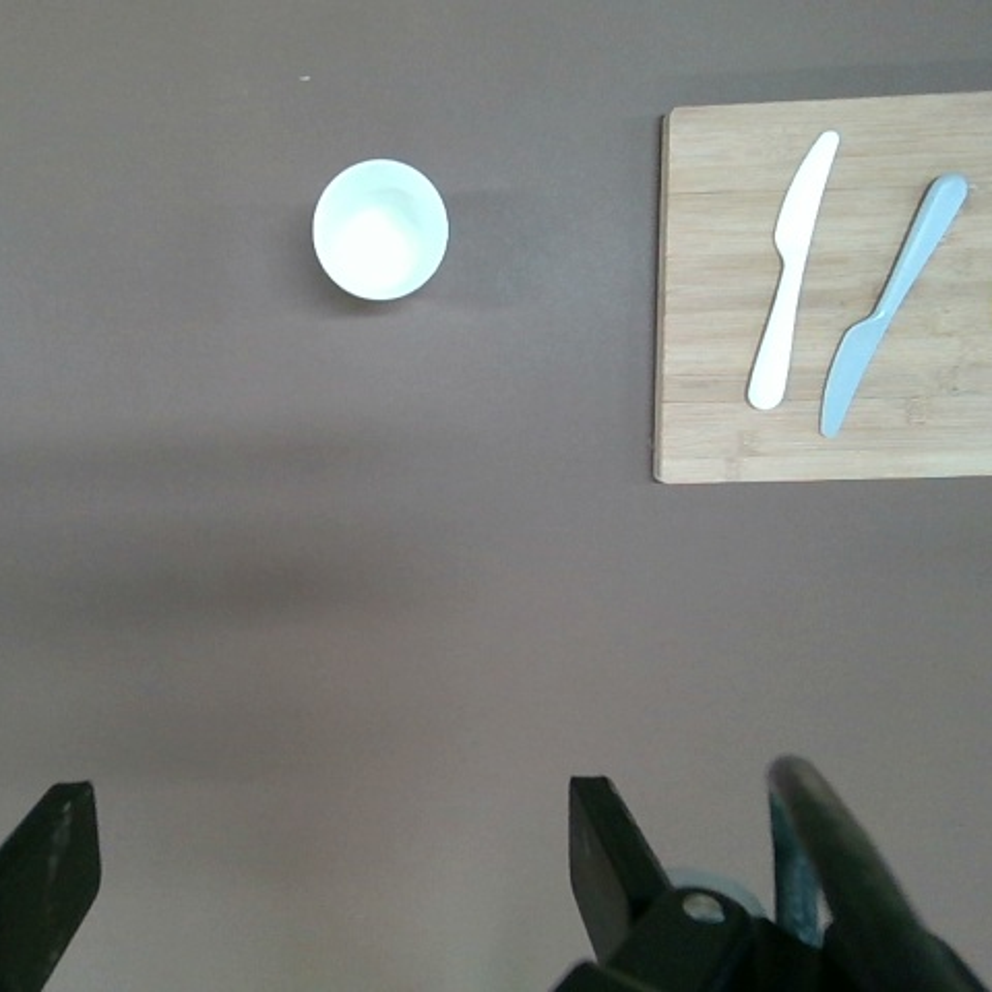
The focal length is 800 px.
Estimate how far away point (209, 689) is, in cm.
59.2
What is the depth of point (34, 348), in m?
0.550
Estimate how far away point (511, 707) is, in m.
0.585
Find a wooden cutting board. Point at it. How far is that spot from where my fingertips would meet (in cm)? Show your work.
Where the fingertips would meet: at (332, 790), depth ≈ 16.4 cm
Wooden cutting board: at (711, 311), depth ≈ 51.5 cm
Ahead = object depth - fingertip depth = 51.5 - 16.4 = 35.1 cm
Right of the fingertips ≈ 22.2 cm
Down from the fingertips ≈ -18.2 cm
Total distance = √(ahead² + right² + down²) = √(35.1² + 22.2² + (-18.2)²) = 45.3 cm
